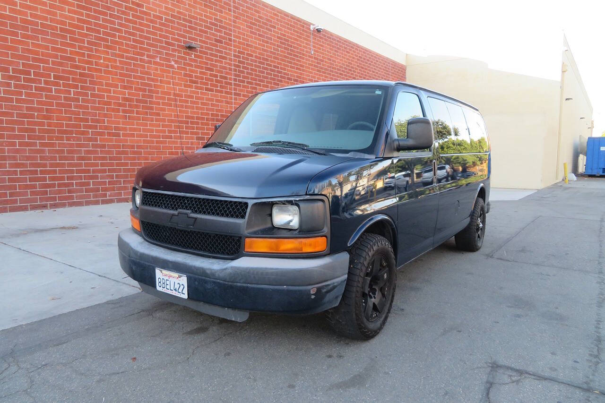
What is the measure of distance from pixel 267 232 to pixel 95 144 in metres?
7.25

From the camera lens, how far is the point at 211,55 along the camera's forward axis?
35.8 feet

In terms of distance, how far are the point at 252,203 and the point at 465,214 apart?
12.2 ft

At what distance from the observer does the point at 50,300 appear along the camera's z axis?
12.9 feet

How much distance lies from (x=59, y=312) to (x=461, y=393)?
125 inches

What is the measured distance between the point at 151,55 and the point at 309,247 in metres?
8.32

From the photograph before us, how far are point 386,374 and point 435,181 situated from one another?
85.1 inches

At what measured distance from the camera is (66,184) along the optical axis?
27.2 feet

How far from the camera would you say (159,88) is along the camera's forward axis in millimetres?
9773

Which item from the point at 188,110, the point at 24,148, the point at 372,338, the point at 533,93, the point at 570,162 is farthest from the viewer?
the point at 570,162

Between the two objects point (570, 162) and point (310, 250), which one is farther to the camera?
point (570, 162)

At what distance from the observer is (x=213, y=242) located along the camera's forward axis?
288 centimetres

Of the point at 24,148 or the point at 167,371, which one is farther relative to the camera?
the point at 24,148

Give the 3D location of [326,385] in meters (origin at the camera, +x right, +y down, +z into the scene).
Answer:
(0.15, 1.10, 2.64)

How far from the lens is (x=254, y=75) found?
1230 centimetres

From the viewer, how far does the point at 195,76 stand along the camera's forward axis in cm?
1055

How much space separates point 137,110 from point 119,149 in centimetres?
93

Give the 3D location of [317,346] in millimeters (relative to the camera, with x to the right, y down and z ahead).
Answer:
(110, 1034, 3152)

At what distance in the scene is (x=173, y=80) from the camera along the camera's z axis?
9.97 metres

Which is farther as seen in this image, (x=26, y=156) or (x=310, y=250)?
(x=26, y=156)

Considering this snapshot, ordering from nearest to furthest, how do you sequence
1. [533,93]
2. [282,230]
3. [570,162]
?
[282,230] → [533,93] → [570,162]

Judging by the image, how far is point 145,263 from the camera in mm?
3123

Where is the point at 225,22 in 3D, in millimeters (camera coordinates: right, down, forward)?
(-1965, -4570, 11281)
